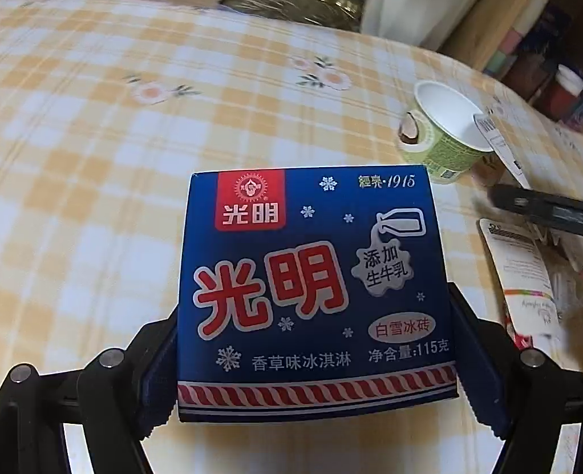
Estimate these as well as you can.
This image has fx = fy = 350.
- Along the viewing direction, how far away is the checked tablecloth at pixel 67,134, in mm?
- 205 millimetres
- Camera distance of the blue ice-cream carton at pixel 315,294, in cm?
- 10.0 centimetres
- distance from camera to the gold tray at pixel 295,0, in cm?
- 48.6 centimetres
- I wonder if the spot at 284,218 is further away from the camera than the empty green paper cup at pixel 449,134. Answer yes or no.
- no
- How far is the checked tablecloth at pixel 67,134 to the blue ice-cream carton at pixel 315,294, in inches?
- 8.5 inches
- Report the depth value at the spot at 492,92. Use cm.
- 42.5 centimetres
